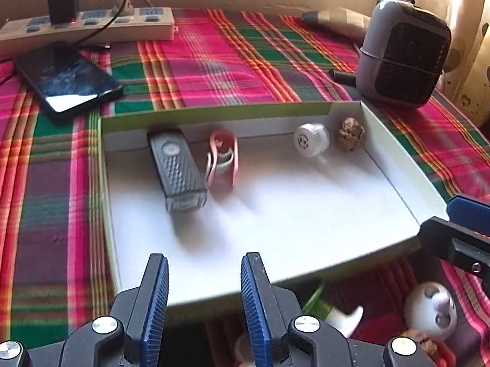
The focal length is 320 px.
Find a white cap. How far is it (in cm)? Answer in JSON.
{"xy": [310, 139], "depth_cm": 25.1}
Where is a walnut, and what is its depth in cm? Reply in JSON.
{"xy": [352, 134], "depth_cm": 26.1}
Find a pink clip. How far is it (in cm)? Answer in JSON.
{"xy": [222, 160], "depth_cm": 23.7}
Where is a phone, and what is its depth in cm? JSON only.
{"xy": [68, 81], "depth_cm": 29.8}
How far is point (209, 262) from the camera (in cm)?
19.2
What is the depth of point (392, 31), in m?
0.284
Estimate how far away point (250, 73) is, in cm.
35.8
